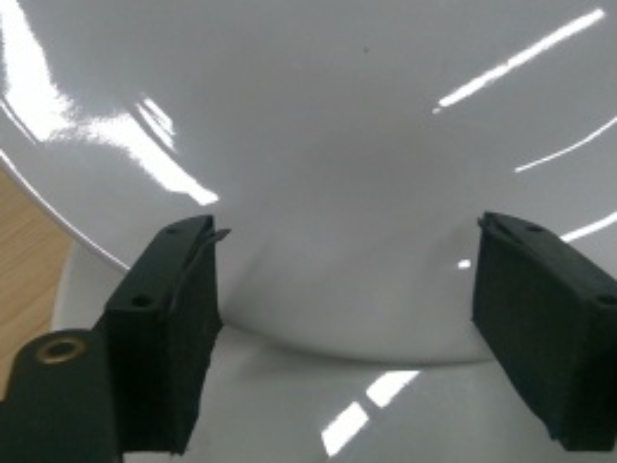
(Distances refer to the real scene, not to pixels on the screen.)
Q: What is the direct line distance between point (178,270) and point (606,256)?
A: 81 millimeters
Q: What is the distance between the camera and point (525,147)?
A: 110 millimeters
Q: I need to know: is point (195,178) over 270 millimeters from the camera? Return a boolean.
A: false
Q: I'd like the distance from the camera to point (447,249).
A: 107 millimeters
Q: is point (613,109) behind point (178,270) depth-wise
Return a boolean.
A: true
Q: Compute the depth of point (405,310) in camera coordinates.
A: 105 millimeters
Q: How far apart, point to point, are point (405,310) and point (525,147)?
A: 44 millimeters
